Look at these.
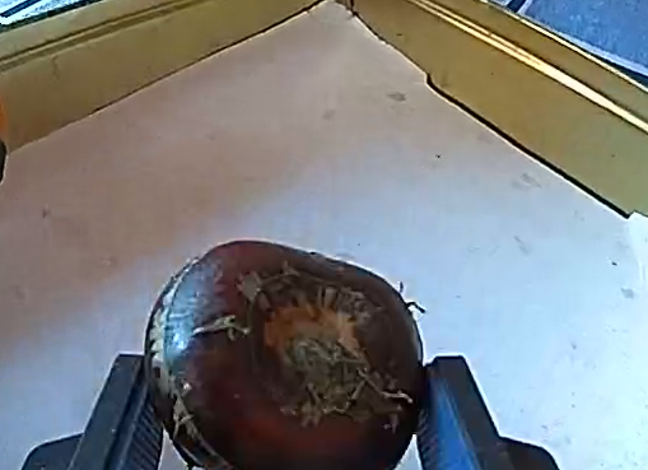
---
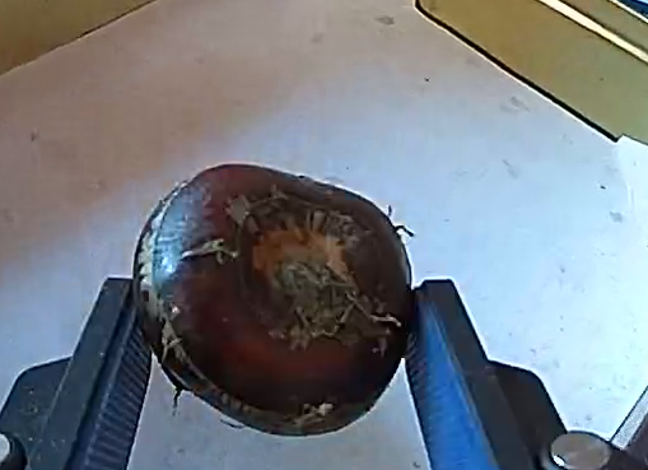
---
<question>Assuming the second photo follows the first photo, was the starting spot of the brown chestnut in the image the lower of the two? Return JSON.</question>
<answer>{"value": "yes"}</answer>
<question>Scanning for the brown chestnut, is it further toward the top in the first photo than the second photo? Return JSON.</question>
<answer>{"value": "no"}</answer>
